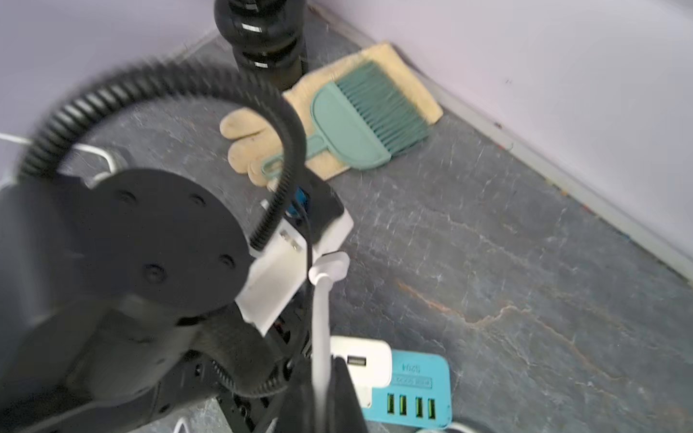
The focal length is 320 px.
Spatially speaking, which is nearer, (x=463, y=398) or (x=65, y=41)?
(x=463, y=398)

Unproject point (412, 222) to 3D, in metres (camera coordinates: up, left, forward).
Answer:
(-0.005, -0.066, 0.346)

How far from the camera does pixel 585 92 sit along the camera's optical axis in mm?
327

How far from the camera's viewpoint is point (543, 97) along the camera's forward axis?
35.5 centimetres

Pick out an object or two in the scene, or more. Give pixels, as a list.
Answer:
- thin white cable (319, 314)

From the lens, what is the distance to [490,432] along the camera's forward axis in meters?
0.29

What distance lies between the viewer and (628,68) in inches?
11.46

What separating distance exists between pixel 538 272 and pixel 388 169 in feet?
0.56

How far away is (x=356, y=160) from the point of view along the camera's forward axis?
1.153 ft

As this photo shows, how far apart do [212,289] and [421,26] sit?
0.40 m

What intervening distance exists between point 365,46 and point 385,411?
0.40m

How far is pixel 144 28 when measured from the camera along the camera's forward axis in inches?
15.04

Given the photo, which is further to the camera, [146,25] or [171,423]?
[146,25]

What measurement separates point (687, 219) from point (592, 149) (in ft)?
0.31

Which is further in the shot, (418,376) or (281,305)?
(418,376)

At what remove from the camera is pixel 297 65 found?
0.39 metres

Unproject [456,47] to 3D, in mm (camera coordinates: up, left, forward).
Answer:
(184, -125, 385)

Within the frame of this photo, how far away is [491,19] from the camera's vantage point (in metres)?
0.34
